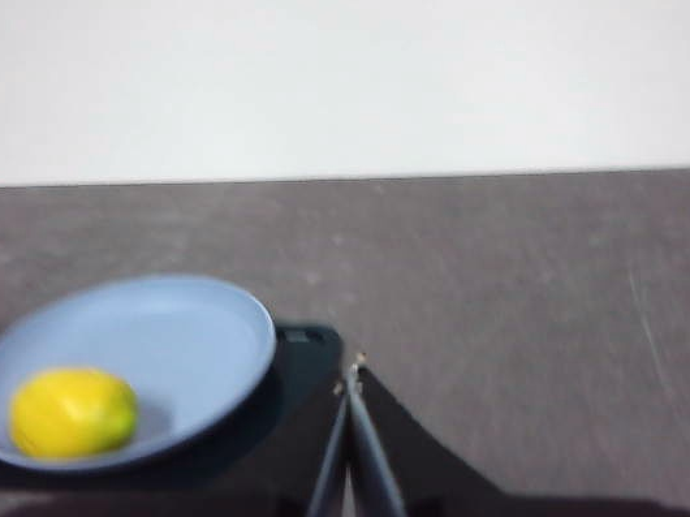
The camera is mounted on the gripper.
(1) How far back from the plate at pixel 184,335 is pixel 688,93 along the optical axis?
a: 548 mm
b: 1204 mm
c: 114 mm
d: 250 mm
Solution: d
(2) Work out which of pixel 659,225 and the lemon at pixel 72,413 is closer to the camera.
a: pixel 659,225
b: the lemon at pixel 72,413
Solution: b
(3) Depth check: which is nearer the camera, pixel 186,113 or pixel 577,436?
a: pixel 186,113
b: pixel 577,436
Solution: b
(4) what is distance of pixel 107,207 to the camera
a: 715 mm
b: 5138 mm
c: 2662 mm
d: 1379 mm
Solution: a
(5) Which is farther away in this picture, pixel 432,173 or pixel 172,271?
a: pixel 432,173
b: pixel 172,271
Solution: a
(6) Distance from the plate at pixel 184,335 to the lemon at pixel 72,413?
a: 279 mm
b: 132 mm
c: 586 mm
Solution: b
